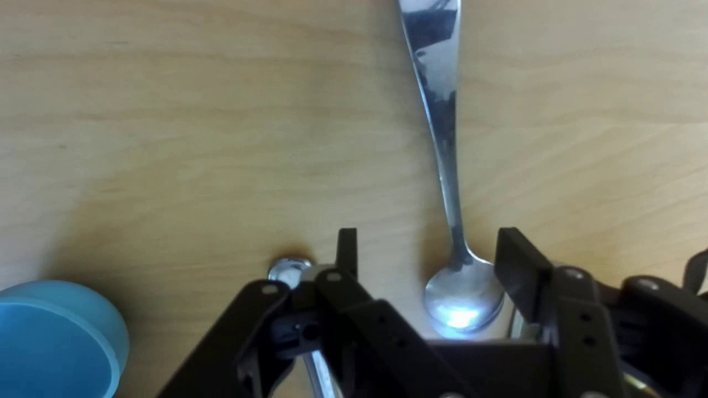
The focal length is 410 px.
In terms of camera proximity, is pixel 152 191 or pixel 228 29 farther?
pixel 152 191

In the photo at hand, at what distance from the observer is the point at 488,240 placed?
0.21 meters

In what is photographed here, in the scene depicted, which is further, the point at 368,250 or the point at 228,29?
the point at 368,250

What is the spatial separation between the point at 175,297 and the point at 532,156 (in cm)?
19.4

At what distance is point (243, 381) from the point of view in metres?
0.09

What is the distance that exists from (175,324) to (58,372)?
60mm

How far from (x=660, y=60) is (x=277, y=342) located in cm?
18.7

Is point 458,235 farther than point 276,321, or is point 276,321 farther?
point 458,235

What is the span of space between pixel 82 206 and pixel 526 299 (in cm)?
19.7

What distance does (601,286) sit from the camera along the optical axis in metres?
0.13

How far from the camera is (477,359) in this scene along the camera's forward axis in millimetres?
90

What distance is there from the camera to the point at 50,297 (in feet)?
0.61

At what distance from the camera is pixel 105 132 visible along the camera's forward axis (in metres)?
0.18

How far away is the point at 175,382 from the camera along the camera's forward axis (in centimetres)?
8.2

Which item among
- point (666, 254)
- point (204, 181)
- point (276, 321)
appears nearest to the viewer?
point (276, 321)

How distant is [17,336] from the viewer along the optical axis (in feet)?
0.67

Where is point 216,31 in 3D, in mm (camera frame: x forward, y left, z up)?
(160, 55, 67)

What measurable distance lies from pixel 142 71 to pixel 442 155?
0.432 ft

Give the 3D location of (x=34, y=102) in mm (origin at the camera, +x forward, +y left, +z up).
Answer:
(169, 134, 41)

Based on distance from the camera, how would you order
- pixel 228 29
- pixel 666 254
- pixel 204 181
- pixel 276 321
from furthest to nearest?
pixel 666 254 → pixel 204 181 → pixel 228 29 → pixel 276 321

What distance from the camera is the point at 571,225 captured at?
0.20 metres

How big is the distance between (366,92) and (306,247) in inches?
3.26

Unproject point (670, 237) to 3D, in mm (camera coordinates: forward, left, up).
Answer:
(209, -161, -19)
